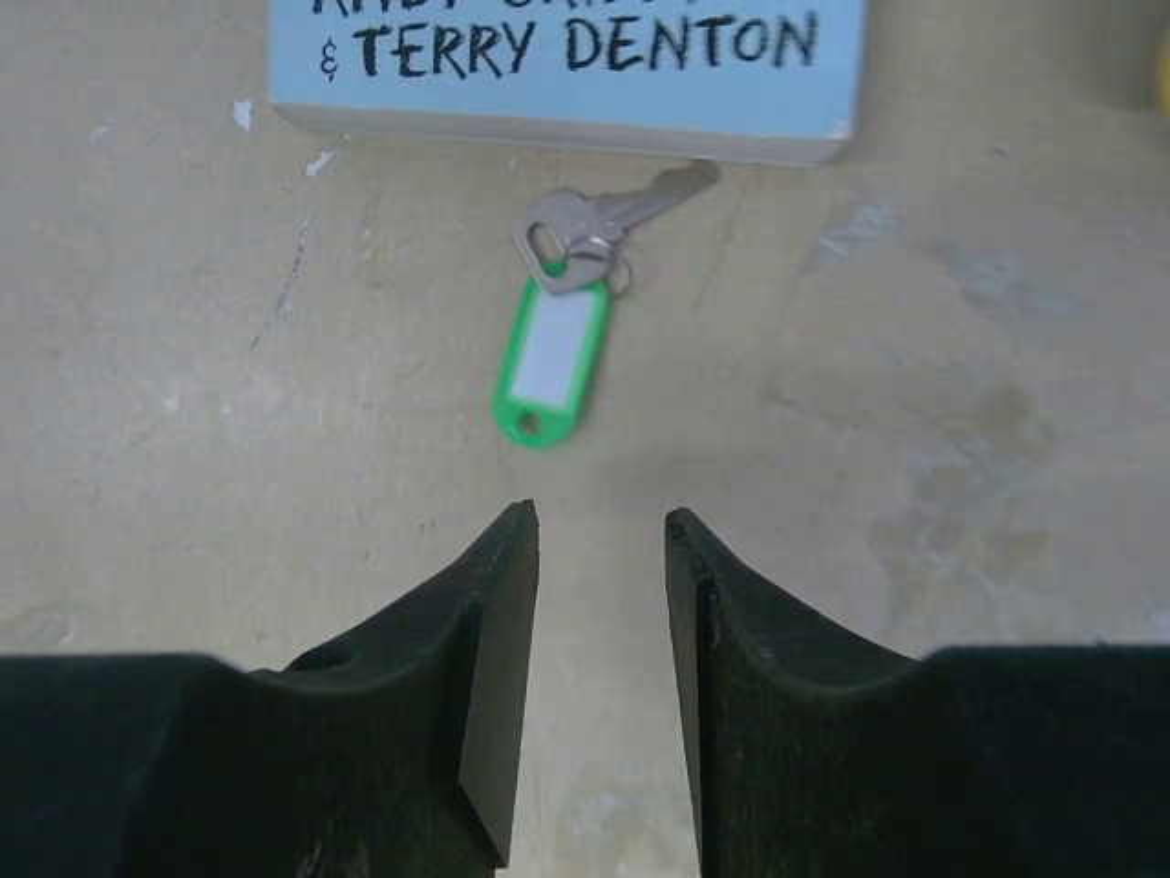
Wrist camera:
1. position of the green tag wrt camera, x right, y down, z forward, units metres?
(-0.013, -0.020, 0.182)
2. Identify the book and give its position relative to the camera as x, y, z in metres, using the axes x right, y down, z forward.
(0.028, -0.080, 0.155)
